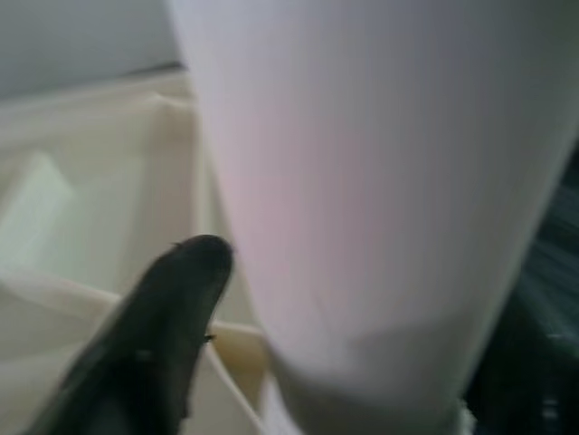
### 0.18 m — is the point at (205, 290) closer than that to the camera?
yes

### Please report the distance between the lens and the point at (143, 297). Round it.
0.07 m

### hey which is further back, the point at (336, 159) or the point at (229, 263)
the point at (229, 263)

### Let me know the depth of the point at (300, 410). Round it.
0.07 m

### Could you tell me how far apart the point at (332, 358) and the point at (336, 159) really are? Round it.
0.03 m

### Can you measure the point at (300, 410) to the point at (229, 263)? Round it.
0.04 m

